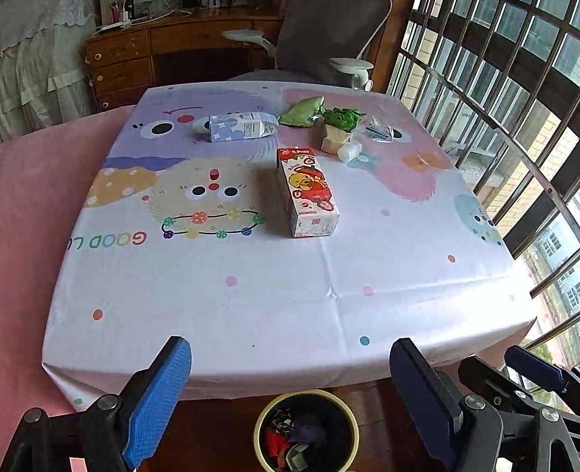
If I'm looking through this camera, how far away is the tablecloth at (278,273) (centimeters)? Answer in JSON.
Answer: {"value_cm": 32.4}
Is the pale blue carton at (242,126) nearer to the point the photo was taken from than the point at (332,395)? Answer in JSON.
Answer: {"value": true}
Between the pale blue carton at (242,126) and the tablecloth at (278,273), how far is it (centimeters)? Answer in JSON.
Answer: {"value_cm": 27.5}
what is distance between the point at (176,125) and the point at (246,255)
Measure in centimeters. Answer in JSON.
Answer: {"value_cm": 33.6}
